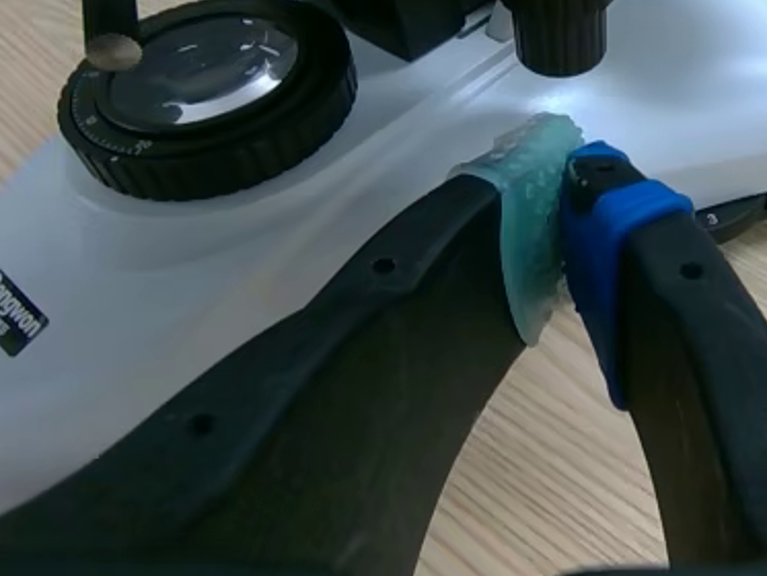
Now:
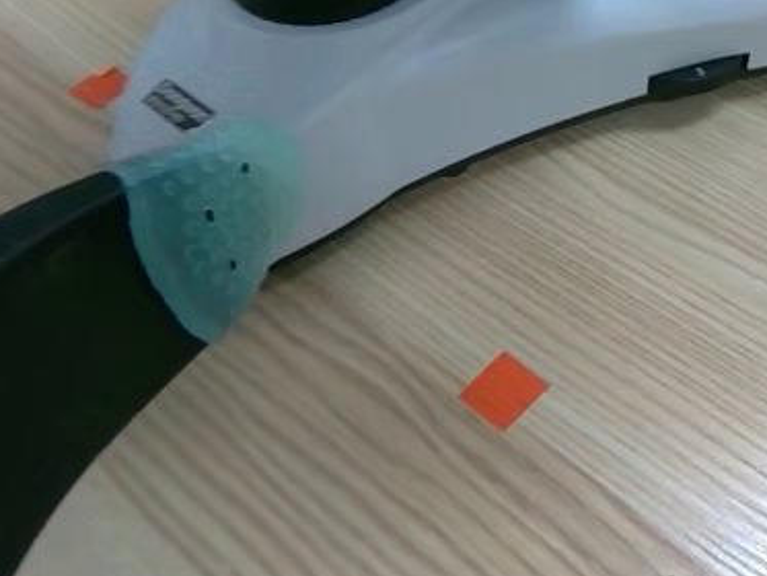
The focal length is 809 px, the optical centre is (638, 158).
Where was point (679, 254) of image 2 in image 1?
hidden
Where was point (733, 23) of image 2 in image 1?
[755, 158]
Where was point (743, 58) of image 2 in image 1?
[766, 197]
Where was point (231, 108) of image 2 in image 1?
[73, 316]
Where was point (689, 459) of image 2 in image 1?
out of view
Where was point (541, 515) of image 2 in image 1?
out of view
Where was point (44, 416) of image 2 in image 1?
on the gripper
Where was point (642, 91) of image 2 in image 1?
hidden
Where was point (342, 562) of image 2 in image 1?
out of view
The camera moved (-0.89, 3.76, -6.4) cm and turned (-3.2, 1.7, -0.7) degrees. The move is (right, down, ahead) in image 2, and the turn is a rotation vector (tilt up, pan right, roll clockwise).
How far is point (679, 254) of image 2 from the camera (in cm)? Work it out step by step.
In image 1: hidden, so can't triangulate
Depth ≈ 27.7 cm
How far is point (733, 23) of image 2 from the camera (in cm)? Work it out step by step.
In image 1: (755, 158)
Lens distortion: small
With the camera's turn undone = (755, 158) rotated by (3.2, -1.7, 0.7) degrees = (731, 114)
Disparity in y = 114 - 23 = 91 px
Pixels from centre = 114 - 158 = -44 px
Depth = (focal length × move down - pixels from centre × move ahead) / disparity = (809 × 3.76 - (-44) × (-6.4)) / 91 = (3041.84 - 281.6) / 91 = 2760.24 / 91 = 30.3 cm
